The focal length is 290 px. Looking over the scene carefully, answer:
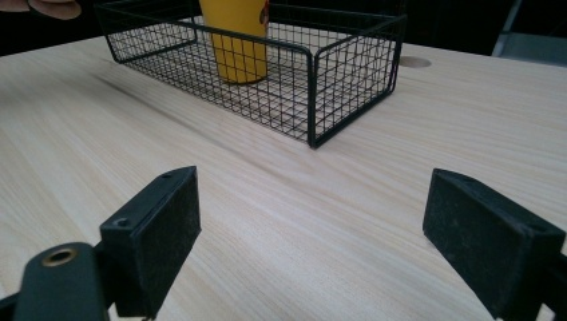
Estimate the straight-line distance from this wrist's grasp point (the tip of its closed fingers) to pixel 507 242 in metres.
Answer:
0.065

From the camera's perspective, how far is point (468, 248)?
0.072m

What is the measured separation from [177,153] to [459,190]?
0.213m

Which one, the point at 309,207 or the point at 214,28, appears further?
the point at 214,28

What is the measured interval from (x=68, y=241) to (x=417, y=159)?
24.0cm

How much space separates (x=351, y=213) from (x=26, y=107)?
1.219 feet

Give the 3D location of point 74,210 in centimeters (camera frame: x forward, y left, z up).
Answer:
(19.0, 13.8, -3.3)

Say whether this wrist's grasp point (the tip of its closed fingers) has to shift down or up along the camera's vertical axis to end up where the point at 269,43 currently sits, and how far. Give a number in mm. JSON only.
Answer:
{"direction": "up", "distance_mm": 95}

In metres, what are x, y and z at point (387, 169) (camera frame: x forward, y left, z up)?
(0.214, -0.077, -0.007)

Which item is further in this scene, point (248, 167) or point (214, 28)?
point (214, 28)

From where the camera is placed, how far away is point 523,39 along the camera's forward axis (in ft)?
5.093

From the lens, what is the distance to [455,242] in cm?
7.6

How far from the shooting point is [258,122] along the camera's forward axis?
277 millimetres

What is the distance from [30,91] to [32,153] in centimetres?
17.0

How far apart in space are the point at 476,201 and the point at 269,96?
270mm

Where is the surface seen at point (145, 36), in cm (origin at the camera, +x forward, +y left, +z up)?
(55.6, 26.5, 23.7)

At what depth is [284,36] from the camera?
52.0 cm

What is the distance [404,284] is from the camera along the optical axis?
0.142 metres

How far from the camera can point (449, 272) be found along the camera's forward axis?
146 mm

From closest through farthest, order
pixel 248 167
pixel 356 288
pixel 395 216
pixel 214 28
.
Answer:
pixel 356 288 → pixel 395 216 → pixel 248 167 → pixel 214 28

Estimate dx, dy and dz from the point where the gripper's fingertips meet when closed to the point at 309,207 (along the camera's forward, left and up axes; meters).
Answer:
(0.073, -0.008, -0.024)

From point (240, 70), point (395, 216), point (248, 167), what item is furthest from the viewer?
point (240, 70)

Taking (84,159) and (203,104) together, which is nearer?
(84,159)

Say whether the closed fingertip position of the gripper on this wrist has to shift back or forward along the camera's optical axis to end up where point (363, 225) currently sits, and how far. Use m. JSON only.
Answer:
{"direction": "forward", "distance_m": 0.060}

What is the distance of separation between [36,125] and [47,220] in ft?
0.520

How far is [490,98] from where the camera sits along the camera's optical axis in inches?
11.83

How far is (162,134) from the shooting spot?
0.871ft
